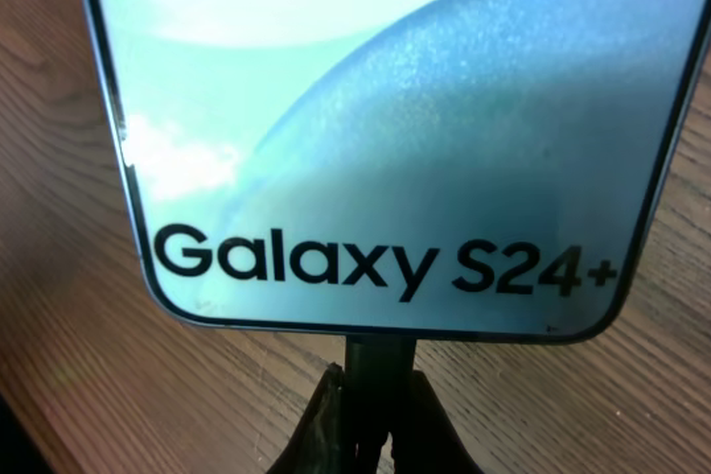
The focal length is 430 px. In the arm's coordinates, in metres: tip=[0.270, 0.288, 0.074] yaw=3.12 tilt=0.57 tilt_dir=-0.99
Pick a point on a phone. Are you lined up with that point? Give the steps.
Phone: pixel (395, 155)
Going straight down, the gripper lands at: (389, 391)
Error right in the picture ≈ 0.014 m
Error up in the picture ≈ 0.045 m
Picture right, in the arm's axes = (cos(yaw), sin(yaw)) = (cos(3.12), sin(3.12)) = (-1.000, 0.022)
Picture up, in the arm's axes = (-sin(yaw), cos(yaw)) = (-0.022, -1.000)
Move = error right × picture right + error up × picture up = 0.014 × (-1.000, 0.022) + 0.045 × (-0.022, -1.000) = (-0.015, -0.045) m
New position = tip + move = (0.270, 0.288) + (-0.015, -0.045) = (0.255, 0.243) m
Length of the move = √((-0.015)² + (-0.045)²) = 0.047 m
Lined up (within 0.02 m)? 0.047 ≥ 0.02, so no
